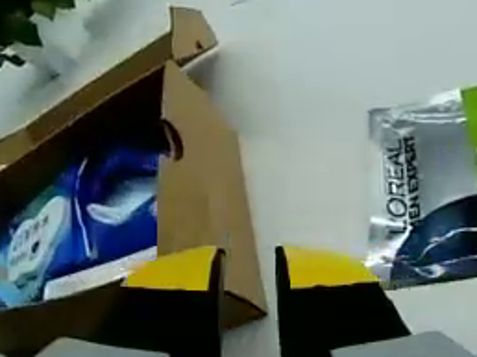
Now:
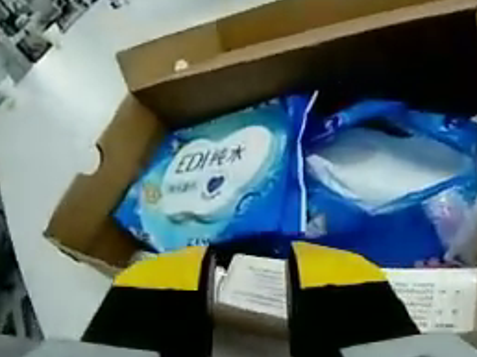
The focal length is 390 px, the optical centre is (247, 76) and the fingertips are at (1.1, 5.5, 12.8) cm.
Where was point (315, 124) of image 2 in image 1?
[88, 183]
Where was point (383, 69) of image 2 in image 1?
[119, 129]
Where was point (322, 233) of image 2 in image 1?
[97, 255]
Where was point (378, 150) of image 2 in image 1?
[133, 189]
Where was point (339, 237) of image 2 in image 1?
[108, 252]
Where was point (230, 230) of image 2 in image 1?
[46, 274]
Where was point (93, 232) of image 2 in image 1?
out of view
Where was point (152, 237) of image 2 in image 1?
[7, 303]
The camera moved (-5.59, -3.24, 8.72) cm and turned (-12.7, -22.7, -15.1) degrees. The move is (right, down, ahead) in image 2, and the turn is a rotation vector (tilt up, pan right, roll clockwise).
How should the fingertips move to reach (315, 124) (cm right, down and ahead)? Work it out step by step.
Same point in image 1: (88, 183)
Lens distortion: too large to triangulate
Estimated depth ≈ 22.8 cm
Right of the camera = (x − centre x) × depth ÷ focal length = (315 − 247) × 22.8 ÷ 390 = 4.0 cm
Down from the camera = (y − centre y) × depth ÷ focal length = (124 − 76) × 22.8 ÷ 390 = 2.8 cm
From the fingertips = (right, down, depth) − fingertips = (4.0, 2.8, 22.8) − (1.1, 5.5, 12.8) = (2.9, -2.7, 10.0) cm
Between the fingers? no
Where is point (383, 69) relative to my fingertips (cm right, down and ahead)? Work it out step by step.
Same point in image 1: (119, 129)
Lens distortion: too large to triangulate
Estimated depth ≈ 21.6 cm
Right of the camera ≈ 7.8 cm
Down from the camera ≈ -0.4 cm
From the fingertips = (right, down, depth) − fingertips = (7.8, -0.4, 21.6) − (1.1, 5.5, 12.8) = (6.7, -5.9, 8.8) cm
Between the fingers? no
